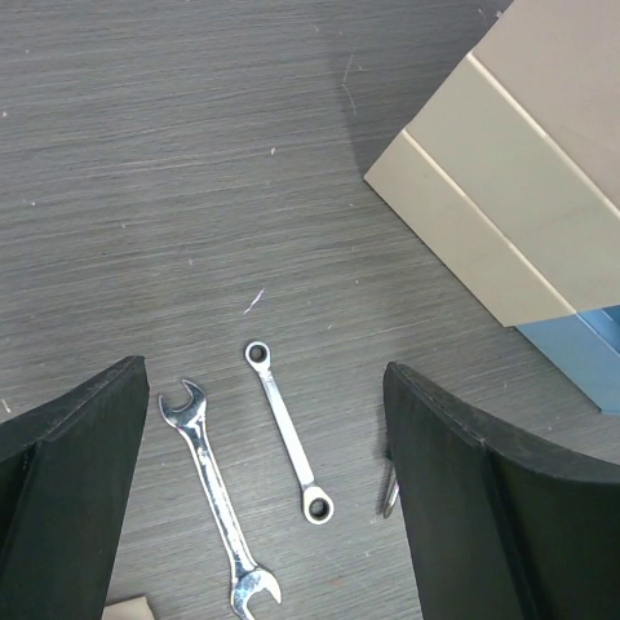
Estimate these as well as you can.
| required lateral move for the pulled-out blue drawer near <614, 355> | right |
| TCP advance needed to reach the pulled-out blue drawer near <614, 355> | 12 centimeters |
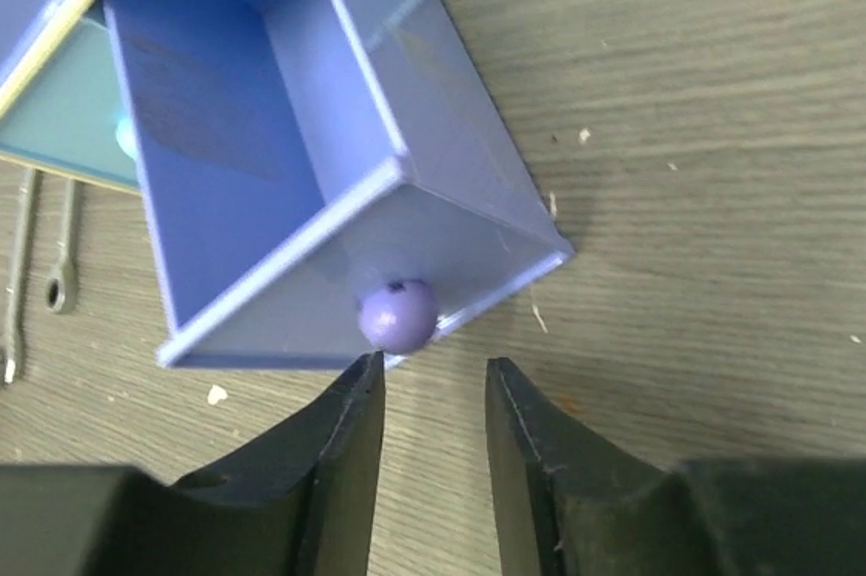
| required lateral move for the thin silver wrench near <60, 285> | left |
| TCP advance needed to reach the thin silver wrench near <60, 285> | 13 centimeters |
